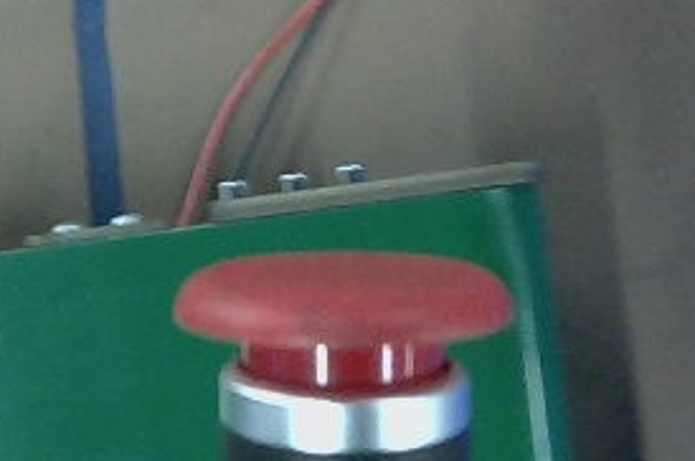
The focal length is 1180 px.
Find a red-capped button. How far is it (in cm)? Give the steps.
Location: (328, 320)
Edge pixels: (181, 322), (508, 322)
Size in the image = 508 - 181 = 327 px
Actual size ≈ 4.1 cm
Depth = focal length × actual size / size in the image = 1180 × 4.1 / 327 = 14.8 cm
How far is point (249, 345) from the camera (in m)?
0.146
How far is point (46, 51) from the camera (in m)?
0.350
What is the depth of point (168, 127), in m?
0.350
